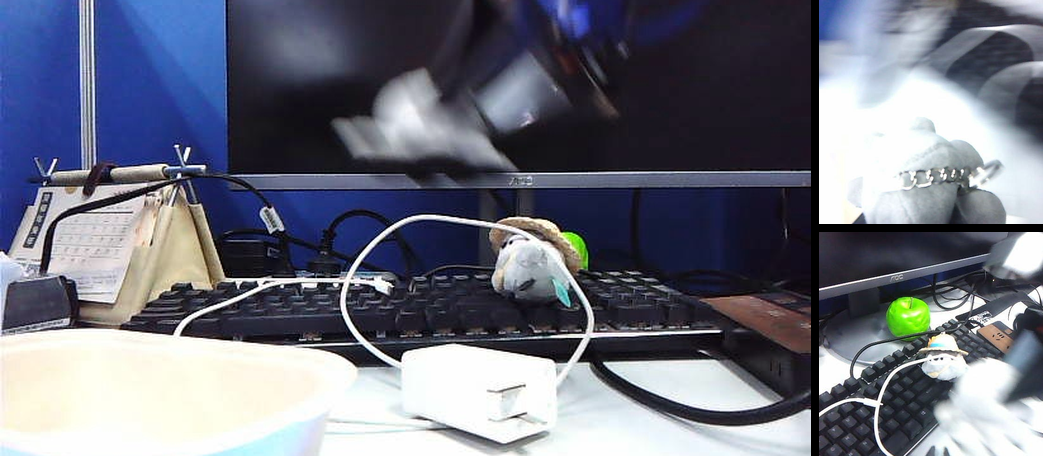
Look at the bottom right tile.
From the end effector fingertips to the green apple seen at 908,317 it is 38 cm.
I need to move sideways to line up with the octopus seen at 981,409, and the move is 2 cm right.
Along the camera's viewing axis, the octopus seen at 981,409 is 20 cm out.
